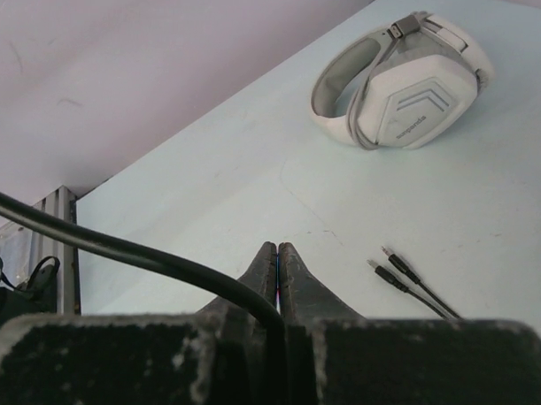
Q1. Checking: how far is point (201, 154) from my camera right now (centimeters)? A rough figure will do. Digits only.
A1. 60

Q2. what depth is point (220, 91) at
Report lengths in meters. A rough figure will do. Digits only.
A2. 0.74

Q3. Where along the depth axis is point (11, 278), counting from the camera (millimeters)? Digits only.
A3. 591

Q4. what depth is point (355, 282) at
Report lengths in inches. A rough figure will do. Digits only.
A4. 14

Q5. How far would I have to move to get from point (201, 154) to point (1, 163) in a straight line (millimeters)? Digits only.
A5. 364

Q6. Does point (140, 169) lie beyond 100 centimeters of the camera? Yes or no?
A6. No.

